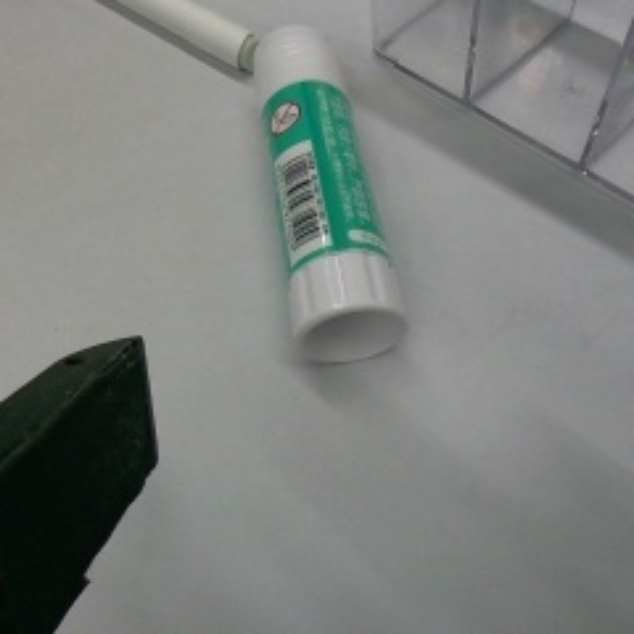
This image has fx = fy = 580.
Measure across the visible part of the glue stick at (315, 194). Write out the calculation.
True size: about 2.1 cm
Edges: (278, 203), (366, 183)
Apparent size = sqrt((366 - 278)^2 + (203 - 183)^2) = 90 px
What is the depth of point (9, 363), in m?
0.142
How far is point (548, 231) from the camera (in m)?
0.156
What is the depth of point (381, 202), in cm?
16.3
